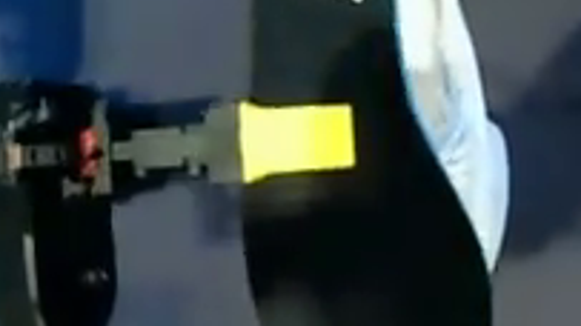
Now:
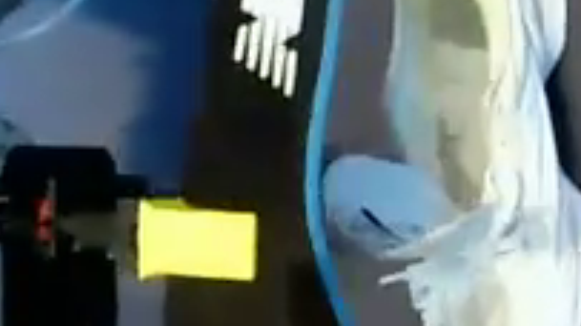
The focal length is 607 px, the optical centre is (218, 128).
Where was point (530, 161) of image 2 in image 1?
[463, 83]
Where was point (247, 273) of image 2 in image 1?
[349, 160]
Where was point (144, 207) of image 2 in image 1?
[243, 108]
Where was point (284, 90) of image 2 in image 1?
out of view
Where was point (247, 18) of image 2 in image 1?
out of view
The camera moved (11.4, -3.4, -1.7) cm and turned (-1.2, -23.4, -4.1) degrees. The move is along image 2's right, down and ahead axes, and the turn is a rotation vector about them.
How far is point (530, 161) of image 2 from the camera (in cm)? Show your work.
Same point in image 1: (463, 83)
Lens distortion: too large to triangulate
Depth by eye ≈ 26.5 cm
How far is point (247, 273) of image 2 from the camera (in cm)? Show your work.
Same point in image 1: (349, 160)
Lens distortion: small
Without the rotation = (349, 160) rotated by (1.2, 23.4, 4.1) degrees = (649, 174)
Disparity in x = 649 − 247 = 402 px
Pixels from centre = 649 − 218 = 431 px
Depth = (focal length × move right − pixels from centre × move ahead) / disparity = (607 × 11.4 − 431 × (-1.7)) / 402 = (6919.8 − (-732.7)) / 402 = 7652.5 / 402 = 19.0 cm
